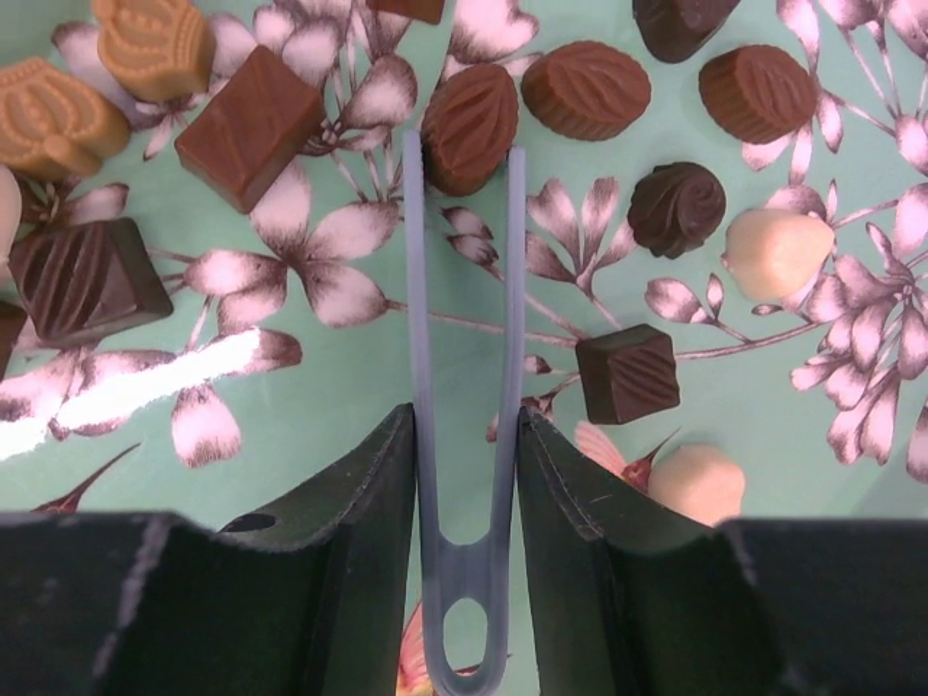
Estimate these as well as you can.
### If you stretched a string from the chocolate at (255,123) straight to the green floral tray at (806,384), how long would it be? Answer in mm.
About 198 millimeters.

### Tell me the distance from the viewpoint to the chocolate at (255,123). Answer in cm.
It's about 13.6 centimeters away.

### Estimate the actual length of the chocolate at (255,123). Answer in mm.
I'd put the chocolate at (255,123) at 33 millimeters.

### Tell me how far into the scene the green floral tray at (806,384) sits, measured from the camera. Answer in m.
That's 0.204 meters.

